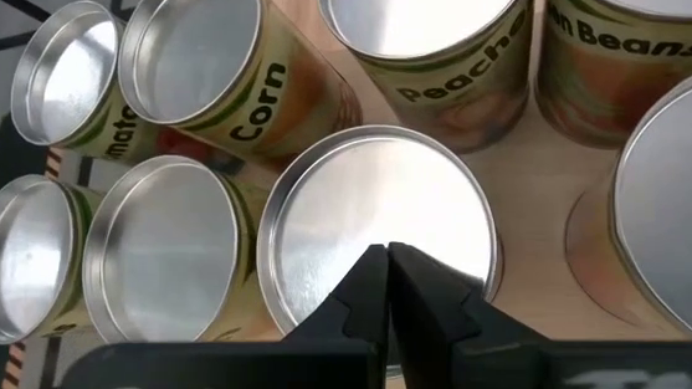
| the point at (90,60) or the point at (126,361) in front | the point at (126,361) |
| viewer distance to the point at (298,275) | 0.12 metres |
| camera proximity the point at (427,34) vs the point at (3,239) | the point at (427,34) |
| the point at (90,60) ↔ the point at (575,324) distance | 0.24 metres |
